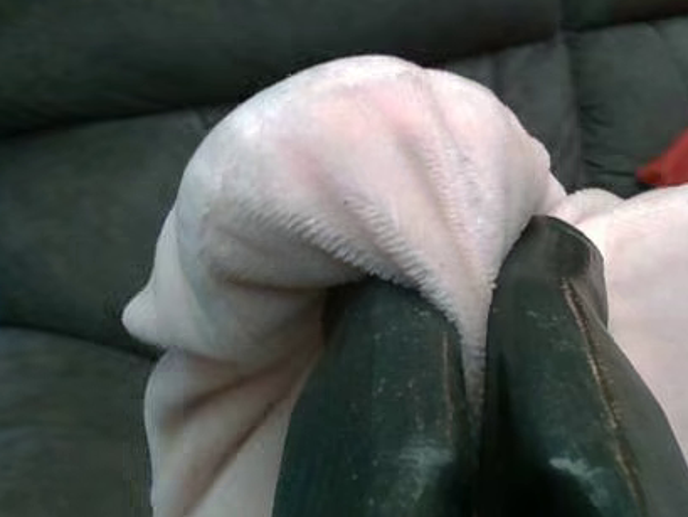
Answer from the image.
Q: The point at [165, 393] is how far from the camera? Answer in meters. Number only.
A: 0.117
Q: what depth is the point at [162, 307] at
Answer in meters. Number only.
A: 0.103
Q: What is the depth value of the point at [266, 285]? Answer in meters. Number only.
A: 0.081
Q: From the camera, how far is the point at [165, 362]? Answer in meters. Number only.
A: 0.116
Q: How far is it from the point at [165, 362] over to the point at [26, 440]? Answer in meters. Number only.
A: 0.502
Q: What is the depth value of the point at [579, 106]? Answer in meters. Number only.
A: 0.797
